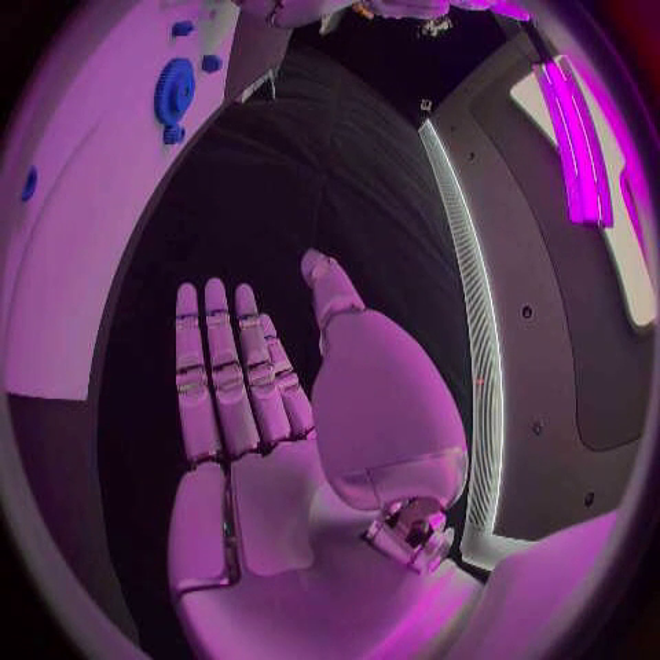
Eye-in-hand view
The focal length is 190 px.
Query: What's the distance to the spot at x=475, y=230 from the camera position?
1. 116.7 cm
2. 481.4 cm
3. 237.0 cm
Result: 1
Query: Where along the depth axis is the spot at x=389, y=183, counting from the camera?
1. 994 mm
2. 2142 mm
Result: 1
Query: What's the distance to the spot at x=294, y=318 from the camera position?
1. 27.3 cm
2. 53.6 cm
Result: 2
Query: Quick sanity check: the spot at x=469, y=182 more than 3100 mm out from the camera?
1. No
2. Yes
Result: 1
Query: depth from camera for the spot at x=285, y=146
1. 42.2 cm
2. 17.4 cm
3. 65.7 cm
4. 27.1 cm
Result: 3
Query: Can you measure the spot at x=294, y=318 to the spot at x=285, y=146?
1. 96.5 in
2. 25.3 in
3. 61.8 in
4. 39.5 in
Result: 2
